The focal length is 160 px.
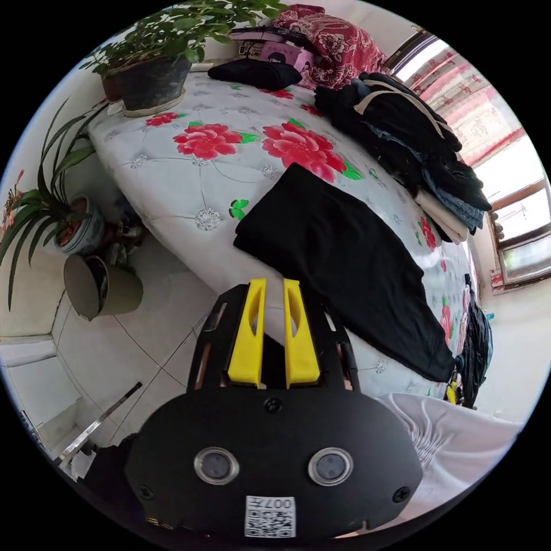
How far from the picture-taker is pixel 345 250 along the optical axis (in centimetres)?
27.1

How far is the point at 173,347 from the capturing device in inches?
39.12

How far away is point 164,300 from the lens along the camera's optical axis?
1.038 metres

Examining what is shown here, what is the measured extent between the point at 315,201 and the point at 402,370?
1.601 ft

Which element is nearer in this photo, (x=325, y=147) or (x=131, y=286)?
(x=325, y=147)

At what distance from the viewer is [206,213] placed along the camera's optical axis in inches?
9.24

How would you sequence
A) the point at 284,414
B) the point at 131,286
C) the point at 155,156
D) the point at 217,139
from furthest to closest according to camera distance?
the point at 131,286
the point at 217,139
the point at 155,156
the point at 284,414

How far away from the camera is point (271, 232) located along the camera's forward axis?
22.5cm

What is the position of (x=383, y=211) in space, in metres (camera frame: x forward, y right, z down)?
(0.403, 0.324, -0.208)

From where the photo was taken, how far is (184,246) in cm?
23.6

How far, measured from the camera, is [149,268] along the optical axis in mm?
1030

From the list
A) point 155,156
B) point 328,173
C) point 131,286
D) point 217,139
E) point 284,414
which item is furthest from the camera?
point 131,286

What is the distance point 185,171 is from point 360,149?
0.607 meters

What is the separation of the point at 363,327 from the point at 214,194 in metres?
0.363

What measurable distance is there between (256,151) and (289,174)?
115 millimetres

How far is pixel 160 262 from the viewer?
1.070 meters

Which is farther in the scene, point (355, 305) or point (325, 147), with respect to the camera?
point (325, 147)

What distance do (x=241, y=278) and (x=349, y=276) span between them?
18.7 cm

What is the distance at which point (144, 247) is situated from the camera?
3.386ft

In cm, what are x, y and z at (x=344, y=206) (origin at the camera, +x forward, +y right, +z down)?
(27.5, 12.9, -13.9)

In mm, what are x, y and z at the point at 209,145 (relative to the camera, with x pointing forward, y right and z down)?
(261, -146, -293)

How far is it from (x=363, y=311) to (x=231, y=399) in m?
0.298

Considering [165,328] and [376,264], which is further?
[165,328]
